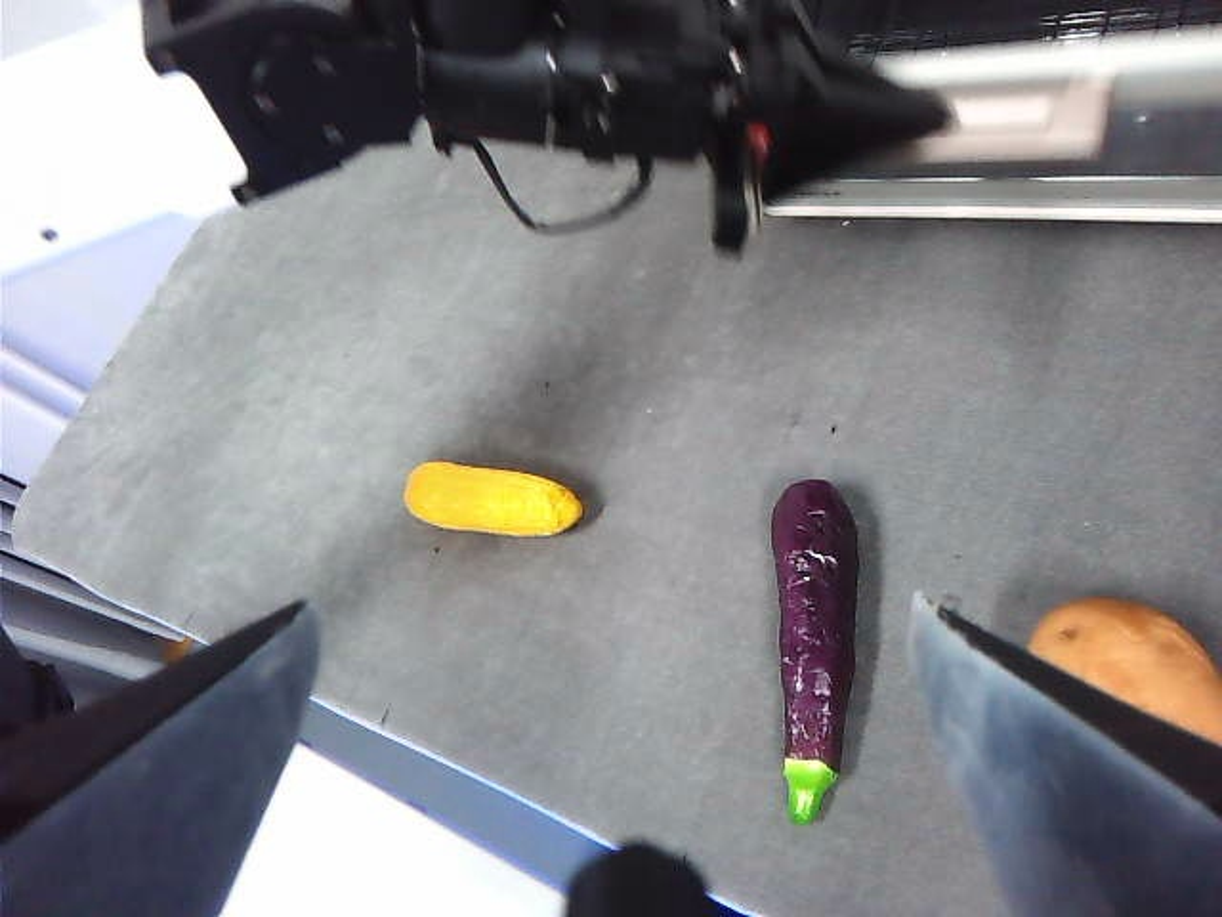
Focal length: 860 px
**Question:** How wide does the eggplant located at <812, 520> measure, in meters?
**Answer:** 0.035 meters.

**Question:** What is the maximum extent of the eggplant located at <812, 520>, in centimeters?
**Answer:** 15.1 centimeters.

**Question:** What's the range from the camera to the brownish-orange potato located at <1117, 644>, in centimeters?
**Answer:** 34.0 centimeters.

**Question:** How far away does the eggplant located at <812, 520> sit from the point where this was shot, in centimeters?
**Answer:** 43.8 centimeters.

